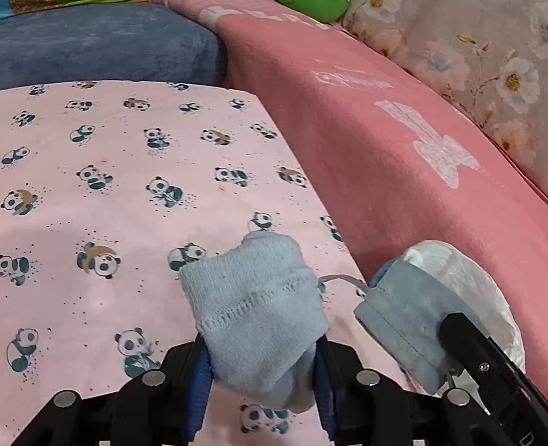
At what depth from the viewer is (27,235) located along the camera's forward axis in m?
0.188

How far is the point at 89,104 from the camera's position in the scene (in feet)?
1.020

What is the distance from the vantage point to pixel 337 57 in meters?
0.653

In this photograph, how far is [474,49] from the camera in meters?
0.732

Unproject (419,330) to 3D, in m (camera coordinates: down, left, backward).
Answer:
(0.058, -0.081, -0.148)

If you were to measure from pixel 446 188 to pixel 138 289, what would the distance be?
1.440 ft

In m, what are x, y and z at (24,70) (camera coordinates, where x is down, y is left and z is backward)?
(-0.284, 0.440, -0.359)

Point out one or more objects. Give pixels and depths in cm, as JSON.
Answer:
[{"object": "blue cushion", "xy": [75, 51], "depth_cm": 43.1}, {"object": "light blue sock", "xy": [255, 310], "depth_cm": 9.2}, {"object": "pink panda sheet", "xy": [35, 215], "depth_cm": 20.1}]

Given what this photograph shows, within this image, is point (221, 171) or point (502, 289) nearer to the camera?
point (221, 171)

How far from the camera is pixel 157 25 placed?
0.604 meters

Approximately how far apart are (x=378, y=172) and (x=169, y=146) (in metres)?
0.320

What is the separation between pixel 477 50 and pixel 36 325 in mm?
1204

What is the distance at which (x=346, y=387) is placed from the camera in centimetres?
7.4

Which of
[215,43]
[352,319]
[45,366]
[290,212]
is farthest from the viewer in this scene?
[215,43]

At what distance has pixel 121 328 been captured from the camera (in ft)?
0.592

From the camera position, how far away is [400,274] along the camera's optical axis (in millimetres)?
166

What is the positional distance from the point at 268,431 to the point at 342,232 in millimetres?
409

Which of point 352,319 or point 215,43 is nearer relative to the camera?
point 352,319
